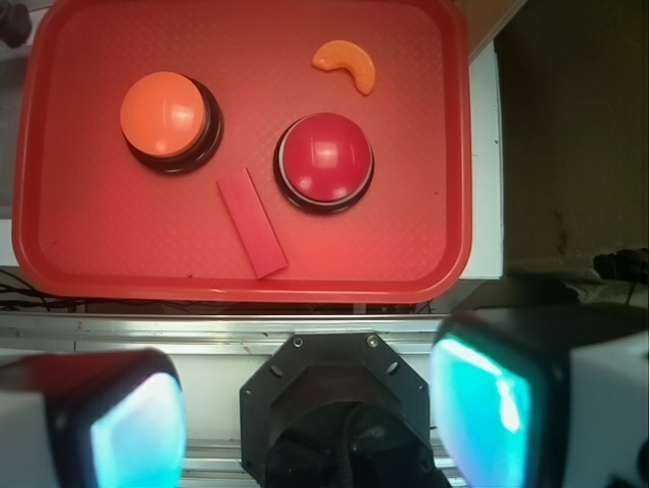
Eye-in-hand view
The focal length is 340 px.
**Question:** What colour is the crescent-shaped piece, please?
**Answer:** Orange

**Question:** What's the distance to the orange crescent at pixel (x=346, y=61) from the camera position?
**Answer:** About 286 mm.

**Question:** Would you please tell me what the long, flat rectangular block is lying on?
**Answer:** The red tray

**Question:** what is distance between the orange button at pixel (x=166, y=115) and the red tray at pixel (x=448, y=153)
**Answer:** About 243 mm.

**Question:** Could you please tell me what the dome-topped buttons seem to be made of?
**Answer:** Plastic

